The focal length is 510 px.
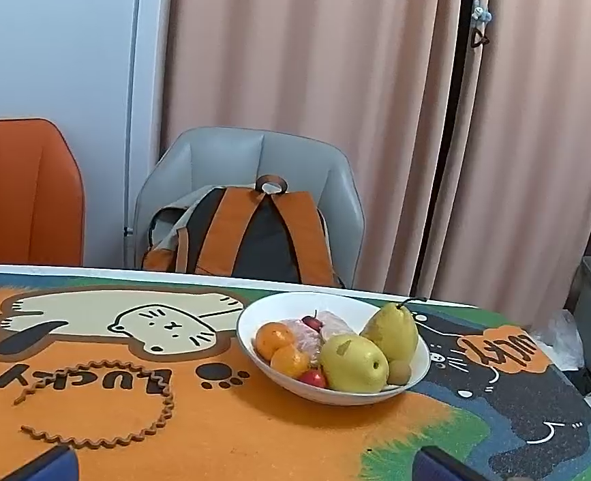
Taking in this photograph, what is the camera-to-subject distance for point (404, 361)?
48.3cm

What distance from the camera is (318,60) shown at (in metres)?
1.652

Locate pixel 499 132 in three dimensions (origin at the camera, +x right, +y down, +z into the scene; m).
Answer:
(0.771, -0.430, 1.785)

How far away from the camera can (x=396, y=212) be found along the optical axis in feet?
6.045

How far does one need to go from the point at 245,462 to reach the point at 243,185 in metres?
0.725

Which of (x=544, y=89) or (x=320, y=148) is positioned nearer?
(x=320, y=148)

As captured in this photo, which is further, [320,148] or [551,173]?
[551,173]

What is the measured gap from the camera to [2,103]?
1.097 m

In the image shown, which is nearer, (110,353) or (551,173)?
(110,353)

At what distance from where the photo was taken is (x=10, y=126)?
1.074 metres

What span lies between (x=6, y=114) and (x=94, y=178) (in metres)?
0.293

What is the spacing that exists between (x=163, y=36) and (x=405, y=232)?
110.1 centimetres

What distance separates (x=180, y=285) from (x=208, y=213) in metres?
0.332

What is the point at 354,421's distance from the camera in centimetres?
45.6

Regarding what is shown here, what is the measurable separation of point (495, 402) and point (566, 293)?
1930 mm

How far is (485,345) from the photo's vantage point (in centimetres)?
65.1

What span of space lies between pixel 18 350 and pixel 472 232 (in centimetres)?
174.7

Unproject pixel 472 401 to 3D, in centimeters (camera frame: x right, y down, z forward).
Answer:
(19.9, 17.1, 51.8)

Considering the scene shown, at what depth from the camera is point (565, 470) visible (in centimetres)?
42.0

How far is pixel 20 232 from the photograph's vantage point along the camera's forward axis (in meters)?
1.075

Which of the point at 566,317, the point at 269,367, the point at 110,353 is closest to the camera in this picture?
the point at 269,367

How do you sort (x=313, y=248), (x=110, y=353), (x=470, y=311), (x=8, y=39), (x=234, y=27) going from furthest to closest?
(x=234, y=27) > (x=8, y=39) > (x=313, y=248) > (x=470, y=311) > (x=110, y=353)

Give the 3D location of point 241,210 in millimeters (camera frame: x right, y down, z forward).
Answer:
(-105, -60, 994)
